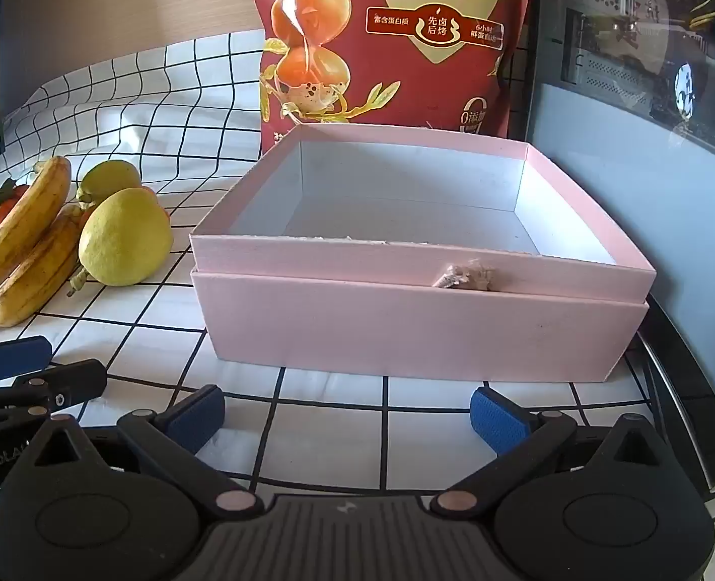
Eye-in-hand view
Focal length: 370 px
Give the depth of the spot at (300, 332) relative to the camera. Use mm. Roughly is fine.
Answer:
166
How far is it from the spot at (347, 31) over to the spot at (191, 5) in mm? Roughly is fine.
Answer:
236
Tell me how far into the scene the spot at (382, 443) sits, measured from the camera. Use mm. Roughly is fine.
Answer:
154
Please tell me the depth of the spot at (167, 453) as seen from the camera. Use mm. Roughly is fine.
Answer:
65
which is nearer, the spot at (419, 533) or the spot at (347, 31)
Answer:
spot at (419, 533)
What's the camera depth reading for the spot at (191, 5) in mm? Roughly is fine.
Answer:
336
